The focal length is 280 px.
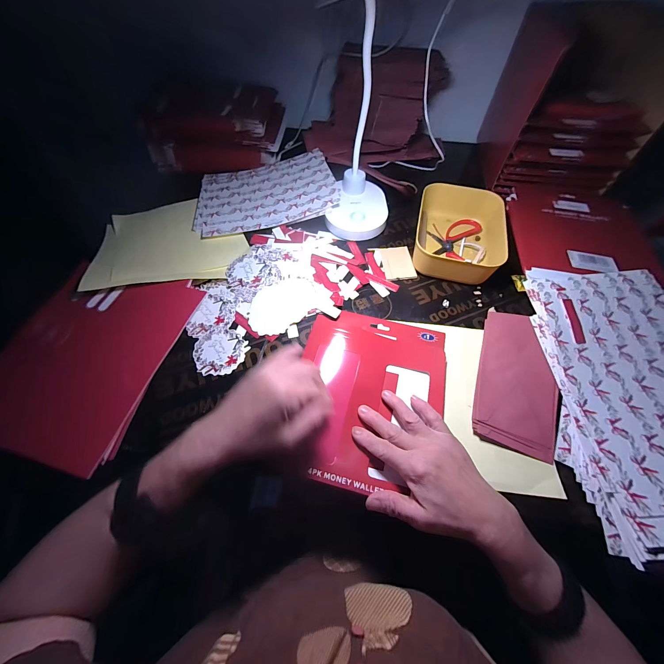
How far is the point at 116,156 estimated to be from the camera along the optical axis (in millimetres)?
567

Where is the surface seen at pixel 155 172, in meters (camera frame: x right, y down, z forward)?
(-0.393, -0.354, 0.626)

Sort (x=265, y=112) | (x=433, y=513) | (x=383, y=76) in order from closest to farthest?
1. (x=433, y=513)
2. (x=383, y=76)
3. (x=265, y=112)

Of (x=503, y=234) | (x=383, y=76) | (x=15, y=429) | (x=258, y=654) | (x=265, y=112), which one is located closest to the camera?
(x=258, y=654)

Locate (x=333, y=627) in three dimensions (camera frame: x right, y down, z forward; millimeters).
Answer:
(2, 250, 238)

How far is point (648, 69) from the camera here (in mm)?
473

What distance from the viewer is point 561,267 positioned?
1.460 feet

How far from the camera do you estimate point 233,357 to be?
0.398m

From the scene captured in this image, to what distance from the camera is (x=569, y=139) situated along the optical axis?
0.504 m

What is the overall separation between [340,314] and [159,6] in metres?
0.676

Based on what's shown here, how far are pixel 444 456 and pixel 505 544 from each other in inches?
3.34

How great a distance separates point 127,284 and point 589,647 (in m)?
0.664

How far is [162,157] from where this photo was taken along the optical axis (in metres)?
0.623

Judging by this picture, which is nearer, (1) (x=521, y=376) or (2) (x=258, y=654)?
(2) (x=258, y=654)

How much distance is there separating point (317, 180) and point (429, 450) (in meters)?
0.522

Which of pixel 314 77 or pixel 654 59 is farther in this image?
pixel 314 77

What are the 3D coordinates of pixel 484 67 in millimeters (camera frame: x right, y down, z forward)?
(333, -578, 616)

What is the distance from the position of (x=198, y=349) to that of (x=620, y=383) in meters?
0.551

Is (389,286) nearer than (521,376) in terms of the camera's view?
No

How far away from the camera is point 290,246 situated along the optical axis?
0.502 metres

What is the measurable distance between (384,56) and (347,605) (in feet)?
2.701

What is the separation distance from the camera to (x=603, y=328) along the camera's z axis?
37.0 cm

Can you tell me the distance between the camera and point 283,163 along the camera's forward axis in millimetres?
613
